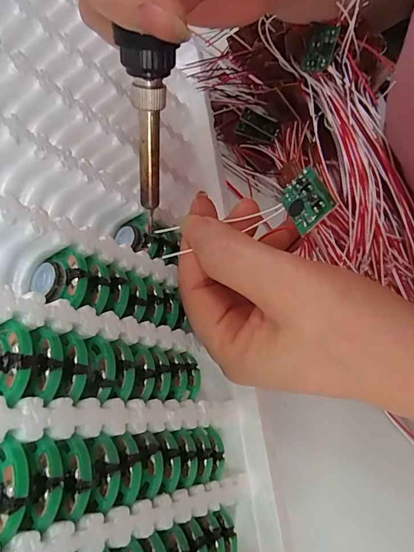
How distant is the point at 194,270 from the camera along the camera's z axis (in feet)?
0.60

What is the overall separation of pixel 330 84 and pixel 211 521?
0.26 metres

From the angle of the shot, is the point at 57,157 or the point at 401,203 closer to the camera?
the point at 57,157

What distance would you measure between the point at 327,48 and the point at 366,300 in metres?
0.19

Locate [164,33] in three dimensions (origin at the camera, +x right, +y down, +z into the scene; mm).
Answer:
(-13, -74, 122)

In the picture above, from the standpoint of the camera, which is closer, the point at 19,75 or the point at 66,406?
the point at 66,406

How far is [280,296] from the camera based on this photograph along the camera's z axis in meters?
0.15

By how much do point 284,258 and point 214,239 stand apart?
0.094 ft

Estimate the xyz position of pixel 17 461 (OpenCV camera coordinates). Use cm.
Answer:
(-5.0, 4.9, 10.5)

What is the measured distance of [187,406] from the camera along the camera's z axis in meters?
0.17

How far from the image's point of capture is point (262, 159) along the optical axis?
0.28 meters

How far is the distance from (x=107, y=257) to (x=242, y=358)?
0.07m

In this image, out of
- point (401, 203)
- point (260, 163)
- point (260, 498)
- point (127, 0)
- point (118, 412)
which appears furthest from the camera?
point (260, 163)

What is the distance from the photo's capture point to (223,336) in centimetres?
17.1

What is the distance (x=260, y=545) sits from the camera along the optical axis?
17.7 centimetres

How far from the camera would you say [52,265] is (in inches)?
5.74

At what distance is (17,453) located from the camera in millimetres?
106

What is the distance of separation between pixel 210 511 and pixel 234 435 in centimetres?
4.1

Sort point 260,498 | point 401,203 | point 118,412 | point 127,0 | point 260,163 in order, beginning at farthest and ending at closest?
point 260,163
point 401,203
point 260,498
point 118,412
point 127,0

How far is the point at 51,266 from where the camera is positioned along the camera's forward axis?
144 mm

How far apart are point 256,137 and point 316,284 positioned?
0.17 meters

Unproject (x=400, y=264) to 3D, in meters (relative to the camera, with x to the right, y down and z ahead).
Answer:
(0.121, -0.007, 0.250)
